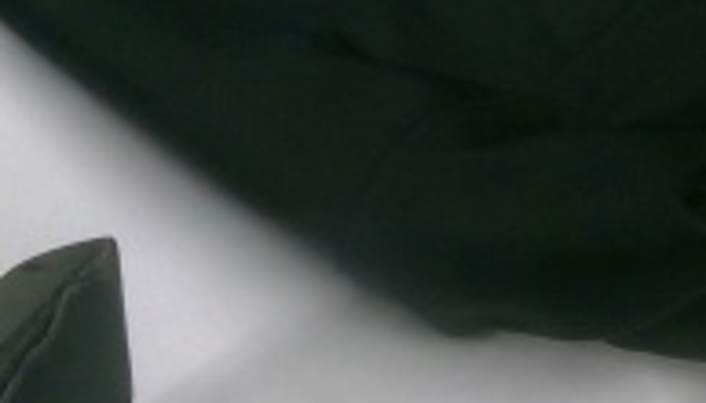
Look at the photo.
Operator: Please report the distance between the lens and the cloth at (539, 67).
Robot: 181 millimeters.
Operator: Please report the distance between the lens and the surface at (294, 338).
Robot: 139 millimeters.
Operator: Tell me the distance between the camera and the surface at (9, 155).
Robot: 145 millimeters.
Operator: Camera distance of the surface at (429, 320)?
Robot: 142 millimeters.
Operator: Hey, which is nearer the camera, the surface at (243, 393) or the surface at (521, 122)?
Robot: The surface at (243, 393).
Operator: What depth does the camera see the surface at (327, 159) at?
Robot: 148 millimeters.
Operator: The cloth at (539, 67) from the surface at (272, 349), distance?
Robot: 91 millimeters.
